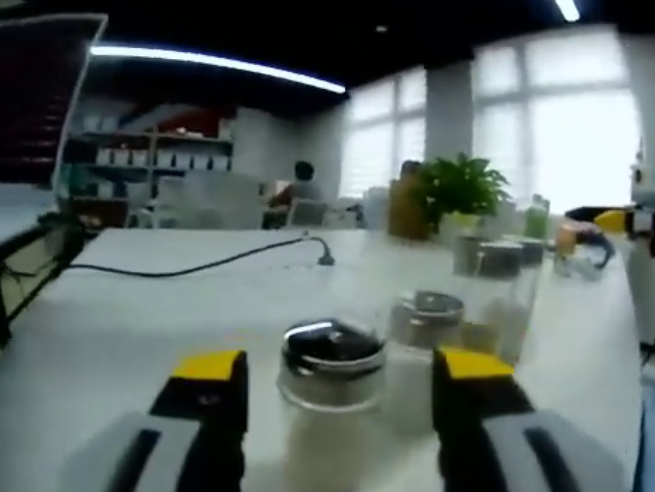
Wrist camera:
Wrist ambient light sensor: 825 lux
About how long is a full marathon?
About 42.2 kilometres
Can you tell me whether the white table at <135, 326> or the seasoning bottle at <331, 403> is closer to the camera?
seasoning bottle
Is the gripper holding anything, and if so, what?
Nothing is clearly gripped; a jar stands between the open jaws
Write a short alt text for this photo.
A robot gripper with yellow-tipped jaws reaches toward metal-lidded jars on a white table in a bright room.
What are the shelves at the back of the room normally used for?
Storing things
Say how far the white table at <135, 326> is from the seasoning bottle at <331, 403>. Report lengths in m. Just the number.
0.265
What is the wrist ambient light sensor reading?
825 lux
